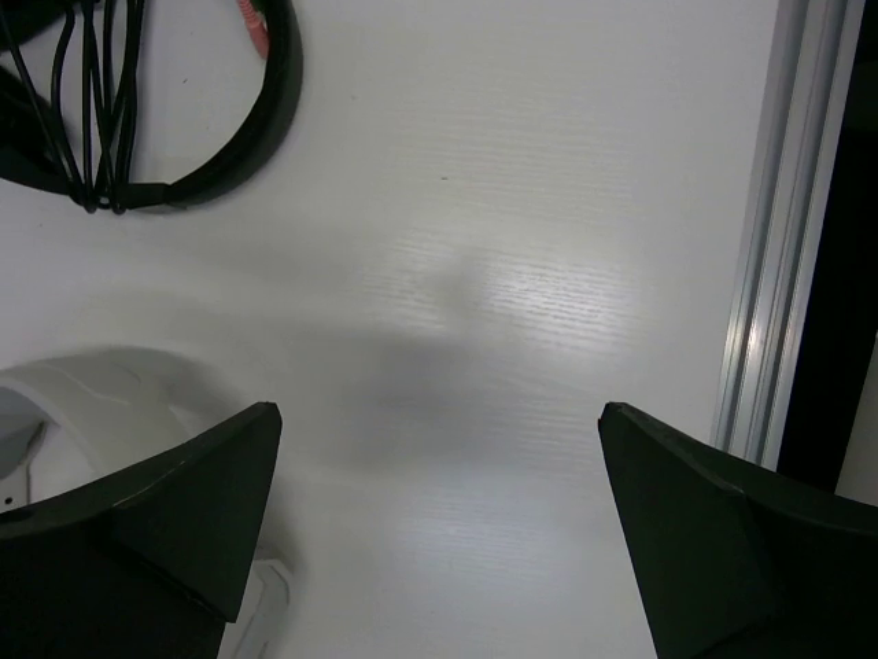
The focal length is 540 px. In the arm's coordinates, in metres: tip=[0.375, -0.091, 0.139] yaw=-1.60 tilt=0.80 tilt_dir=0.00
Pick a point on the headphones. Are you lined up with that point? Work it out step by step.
Headphones: at (37, 158)
Where the gripper would land if lowered straight down: (452, 359)
Offset right in the image ~ -0.205 m
Offset up in the image ~ 0.106 m
Image right, in the arm's axes = (cos(yaw), sin(yaw)) = (cos(-1.60), sin(-1.60)) = (-0.029, -1.000)
Image up, in the arm's axes = (-sin(yaw), cos(yaw)) = (1.000, -0.029)
Move = offset right * image right + offset up * image up = -0.205 * (-0.029, -1.000) + 0.106 * (1.000, -0.029) = (0.112, 0.202) m
Goal = tip + move = (0.375, -0.091) + (0.112, 0.202) = (0.487, 0.111) m
Distance to move = sqrt(0.112**2 + 0.202**2) = 0.231 m
Lined up (within 0.02 m)? 0.231 >= 0.02, so no
